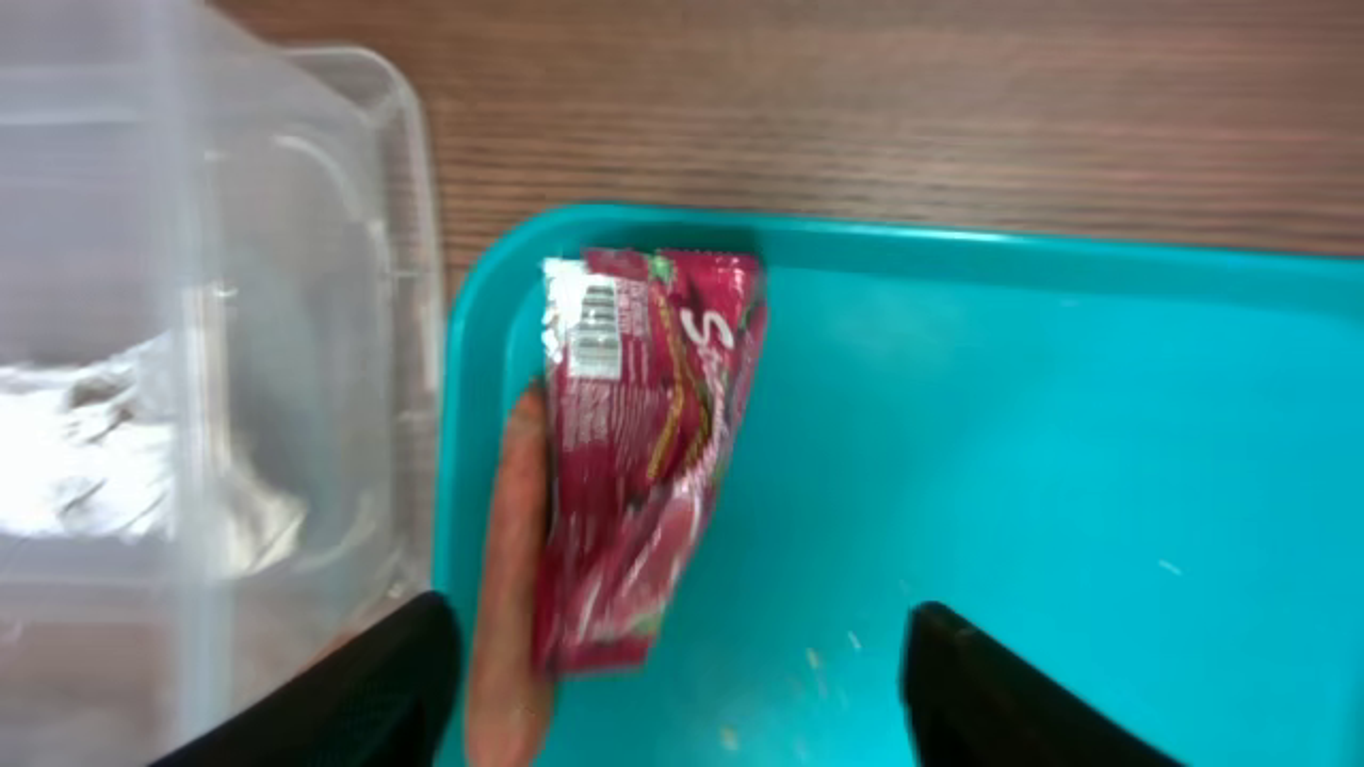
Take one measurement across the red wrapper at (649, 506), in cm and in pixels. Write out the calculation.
Physical span ≈ 12.2 cm
Edges: (645, 657), (657, 253)
Span in pixels = √((657 − 645)² + (657 − 253)²) = 404 px
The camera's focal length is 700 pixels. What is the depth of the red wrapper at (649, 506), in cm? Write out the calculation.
Depth = focal length × physical span / span in pixels = 700 × 12.2 / 404 = 21.1 cm
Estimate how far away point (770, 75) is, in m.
0.214
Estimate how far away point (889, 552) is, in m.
0.220
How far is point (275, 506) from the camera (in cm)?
24.0
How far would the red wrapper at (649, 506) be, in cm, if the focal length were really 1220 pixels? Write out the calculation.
Depth = focal length × physical span / span in pixels = 1220 × 12.2 / 404 = 36.8 cm
